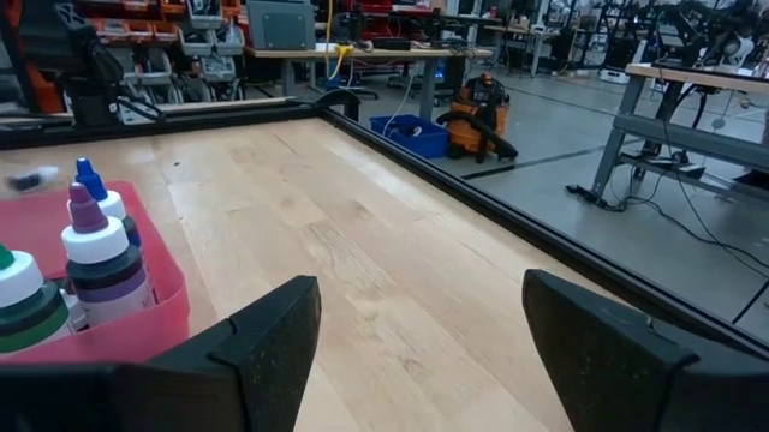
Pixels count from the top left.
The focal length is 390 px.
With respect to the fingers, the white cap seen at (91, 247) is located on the left.
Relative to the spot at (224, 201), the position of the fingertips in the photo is lower.
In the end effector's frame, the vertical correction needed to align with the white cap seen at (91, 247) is 0.027 m down.
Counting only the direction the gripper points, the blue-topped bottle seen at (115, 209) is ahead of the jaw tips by 0.110 m.
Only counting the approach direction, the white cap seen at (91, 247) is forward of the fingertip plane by 0.079 m.
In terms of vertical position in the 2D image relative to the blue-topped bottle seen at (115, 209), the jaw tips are further down.
